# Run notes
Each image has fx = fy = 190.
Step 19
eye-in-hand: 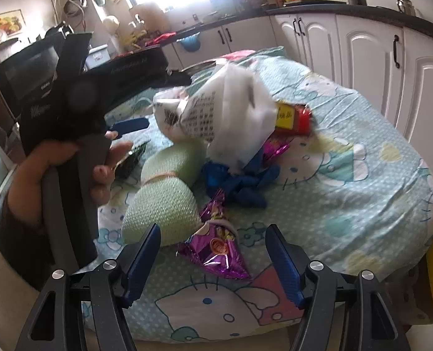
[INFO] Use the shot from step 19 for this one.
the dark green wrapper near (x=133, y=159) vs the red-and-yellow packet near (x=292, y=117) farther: the dark green wrapper
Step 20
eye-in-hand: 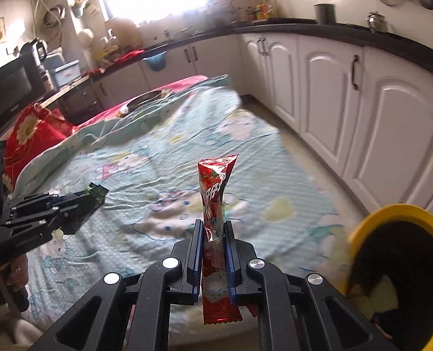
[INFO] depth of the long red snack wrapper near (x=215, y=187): 4.4 inches
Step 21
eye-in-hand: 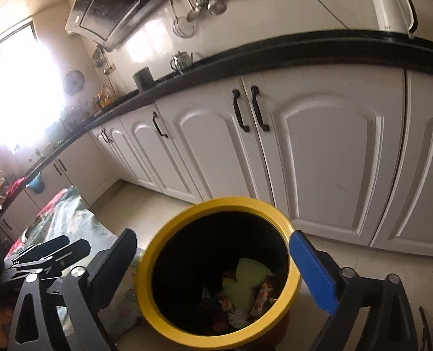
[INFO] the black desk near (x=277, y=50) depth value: 12.4 inches
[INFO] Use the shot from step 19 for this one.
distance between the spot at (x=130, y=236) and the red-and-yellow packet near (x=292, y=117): 7.7 inches
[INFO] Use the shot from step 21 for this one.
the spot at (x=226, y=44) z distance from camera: 35.6 inches
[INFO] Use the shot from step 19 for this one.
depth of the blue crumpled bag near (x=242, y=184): 6.3 inches
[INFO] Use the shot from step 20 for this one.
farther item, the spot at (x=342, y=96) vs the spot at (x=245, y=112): the spot at (x=342, y=96)
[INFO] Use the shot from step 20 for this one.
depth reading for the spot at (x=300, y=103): 35.8 inches
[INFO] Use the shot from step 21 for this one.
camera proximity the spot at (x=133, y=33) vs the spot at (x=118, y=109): the spot at (x=118, y=109)
